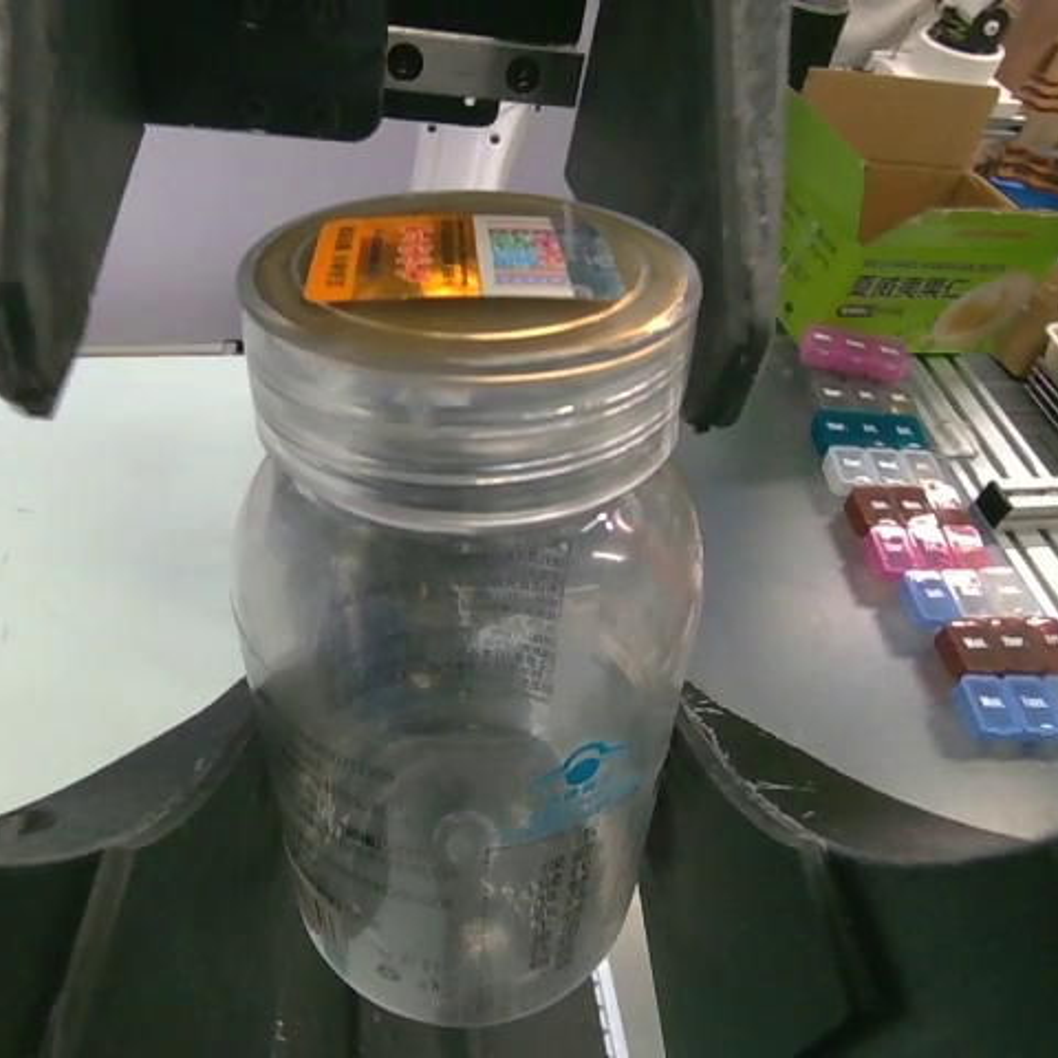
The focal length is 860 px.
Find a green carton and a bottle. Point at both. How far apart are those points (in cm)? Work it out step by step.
Green carton: at (904, 247), depth ≈ 70.1 cm
Bottle: at (468, 585), depth ≈ 8.0 cm
Offset in the image plane ≈ 42.2 cm
Depth offset = 70.1 − 8.0 = 62.1 cm
Total distance = √(offset in the image plane² + depth offset²) = √(42.2² + 62.1²) = 75.1 cm
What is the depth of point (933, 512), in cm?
65.6
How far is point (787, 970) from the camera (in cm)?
7.2
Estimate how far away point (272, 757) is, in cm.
10.5
